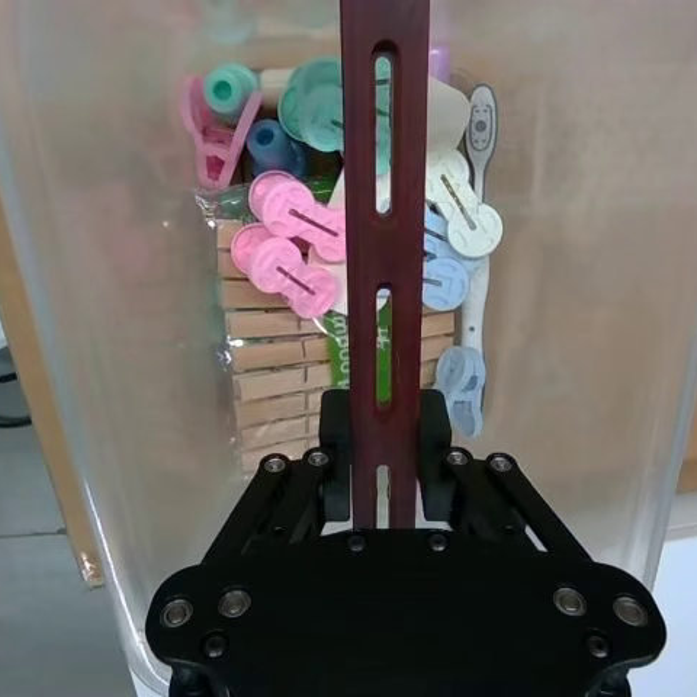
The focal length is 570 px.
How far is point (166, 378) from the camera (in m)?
0.333
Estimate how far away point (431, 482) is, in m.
0.155
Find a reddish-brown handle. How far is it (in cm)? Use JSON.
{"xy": [392, 28], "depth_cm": 13.4}
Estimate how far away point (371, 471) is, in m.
0.166
